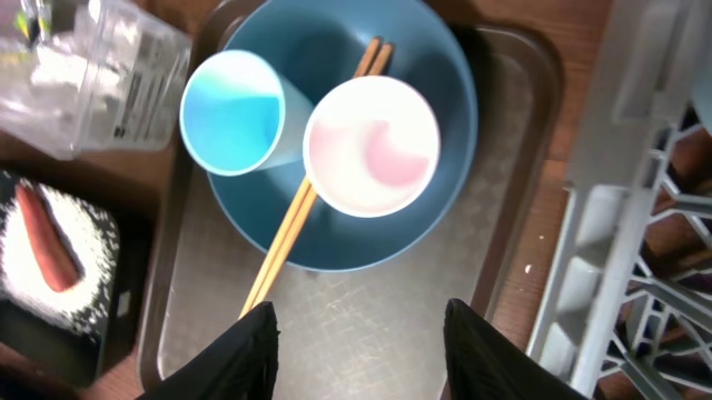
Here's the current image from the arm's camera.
Operator: Reading the picture like a line of English text, which of the light-blue cup or the carrot would you reach first?
Robot: the carrot
Operator: To get rid of the carrot with a single half-width crop, which side should I cut away, right or left?
Robot: left
Operator: Would the test x > width / 2 evaluate to true for the light-blue cup?
Robot: no
